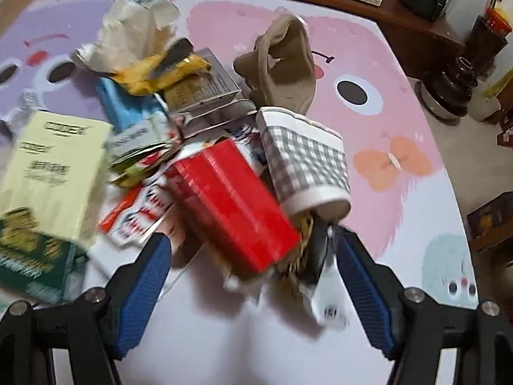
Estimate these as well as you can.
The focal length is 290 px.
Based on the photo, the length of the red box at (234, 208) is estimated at 3 inches.
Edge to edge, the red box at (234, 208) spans 2 inches.
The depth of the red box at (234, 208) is 6 inches.
